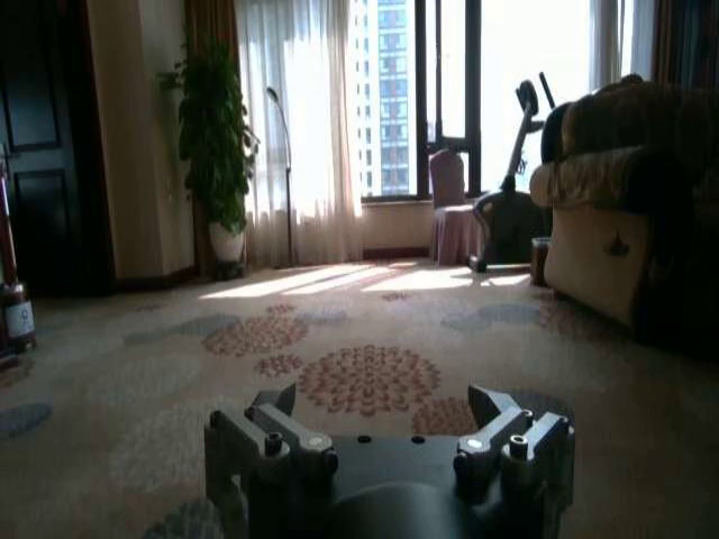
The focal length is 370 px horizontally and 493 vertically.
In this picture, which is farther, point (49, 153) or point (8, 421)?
point (49, 153)

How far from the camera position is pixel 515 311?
2.165 m

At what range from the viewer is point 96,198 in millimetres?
3082

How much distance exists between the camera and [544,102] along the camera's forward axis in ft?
11.180

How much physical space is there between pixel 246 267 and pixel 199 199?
31.84 inches

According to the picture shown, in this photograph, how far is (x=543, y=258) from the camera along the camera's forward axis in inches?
103.71

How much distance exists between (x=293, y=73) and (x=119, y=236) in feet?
6.952

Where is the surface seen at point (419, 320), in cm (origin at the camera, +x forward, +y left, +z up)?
(209.7, -31.7, -20.3)

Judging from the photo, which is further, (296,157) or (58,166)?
(296,157)

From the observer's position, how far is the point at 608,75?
3.958 m

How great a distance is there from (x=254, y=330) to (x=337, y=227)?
2.183 meters

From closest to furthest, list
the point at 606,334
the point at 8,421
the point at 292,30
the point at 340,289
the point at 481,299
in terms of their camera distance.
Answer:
the point at 8,421 → the point at 606,334 → the point at 481,299 → the point at 340,289 → the point at 292,30

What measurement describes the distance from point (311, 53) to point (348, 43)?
1.352 ft

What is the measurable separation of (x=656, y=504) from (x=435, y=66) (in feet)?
12.921

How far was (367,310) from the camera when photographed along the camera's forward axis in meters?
2.332

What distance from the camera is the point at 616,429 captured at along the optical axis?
1075 millimetres

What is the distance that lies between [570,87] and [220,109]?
372.0 centimetres

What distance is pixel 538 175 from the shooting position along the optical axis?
2.311 m

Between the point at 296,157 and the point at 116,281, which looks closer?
the point at 116,281

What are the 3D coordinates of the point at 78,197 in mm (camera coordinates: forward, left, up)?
(3006, 2367, 472)

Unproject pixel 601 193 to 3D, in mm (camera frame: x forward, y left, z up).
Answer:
(1654, -1081, 271)

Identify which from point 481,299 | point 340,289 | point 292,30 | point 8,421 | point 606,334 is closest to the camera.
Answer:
point 8,421

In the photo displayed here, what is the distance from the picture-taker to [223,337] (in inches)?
78.03
